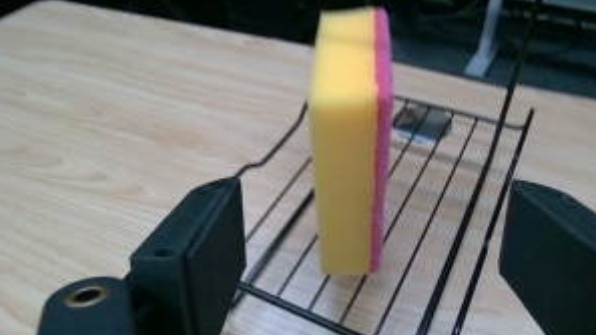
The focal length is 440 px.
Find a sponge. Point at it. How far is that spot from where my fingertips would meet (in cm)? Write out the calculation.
Where the fingertips would meet: at (372, 228), depth ~ 11.2 cm
Sponge: at (350, 103), depth ~ 15.1 cm
Forward = object depth - fingertip depth = 15.1 - 11.2 = 3.9 cm
Right of the fingertips ~ -0.5 cm
Down from the fingertips ~ -4.0 cm
Distance = sqrt(forward**2 + right**2 + down**2) = sqrt(3.9**2 + (-0.5)**2 + (-4.0)**2) = 5.6 cm
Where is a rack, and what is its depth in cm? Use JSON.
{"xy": [396, 309], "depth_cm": 24.9}
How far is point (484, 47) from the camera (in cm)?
151.7
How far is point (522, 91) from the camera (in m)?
0.39
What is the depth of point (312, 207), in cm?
30.5
